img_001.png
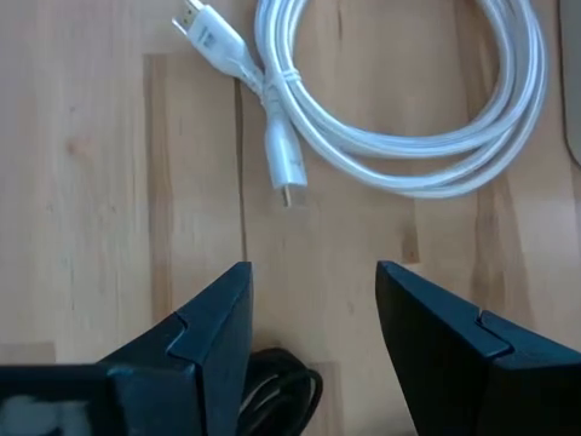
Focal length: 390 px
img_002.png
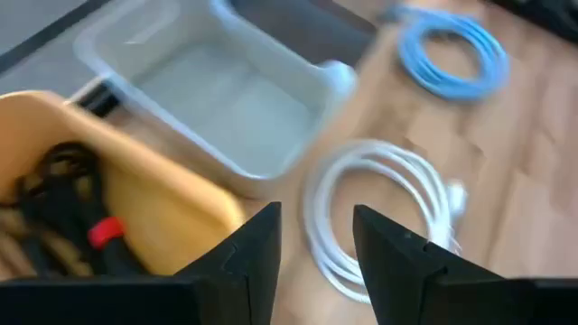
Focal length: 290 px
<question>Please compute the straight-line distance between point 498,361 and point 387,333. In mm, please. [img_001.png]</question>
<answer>Just about 45 millimetres.</answer>
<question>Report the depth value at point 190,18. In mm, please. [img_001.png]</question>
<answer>It's about 190 millimetres away.</answer>
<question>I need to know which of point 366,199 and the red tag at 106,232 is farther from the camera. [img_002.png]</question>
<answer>It would be point 366,199.</answer>
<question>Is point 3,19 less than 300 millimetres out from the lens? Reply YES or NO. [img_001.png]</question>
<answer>YES</answer>
